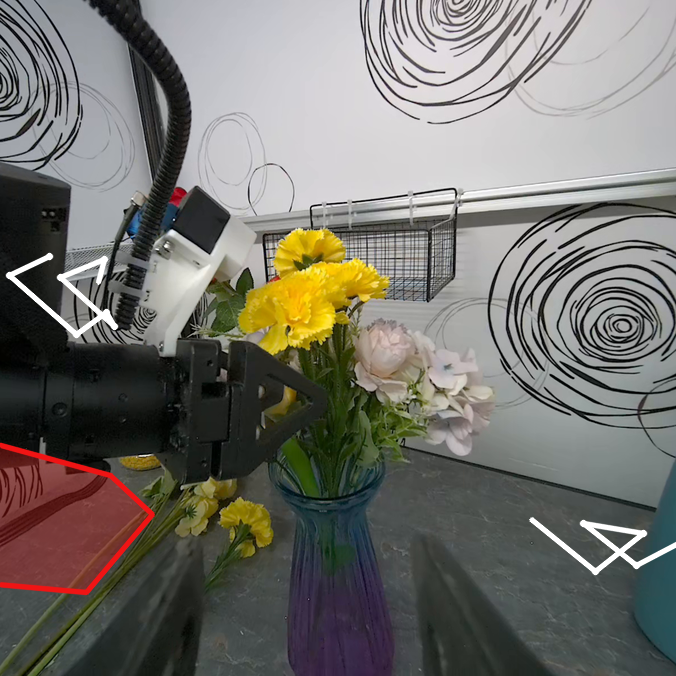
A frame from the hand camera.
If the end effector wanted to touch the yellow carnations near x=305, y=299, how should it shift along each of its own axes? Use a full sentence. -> To bring the fingertips to the yellow carnations near x=305, y=299, the gripper must move 0.3 cm left, 0.0 cm up and 16.2 cm forward.
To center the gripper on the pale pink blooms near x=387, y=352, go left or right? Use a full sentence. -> Relative to the end effector, the pale pink blooms near x=387, y=352 falls on the right.
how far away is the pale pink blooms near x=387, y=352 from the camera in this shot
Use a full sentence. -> Relative to the camera, the pale pink blooms near x=387, y=352 sits at a depth of 28.4 cm.
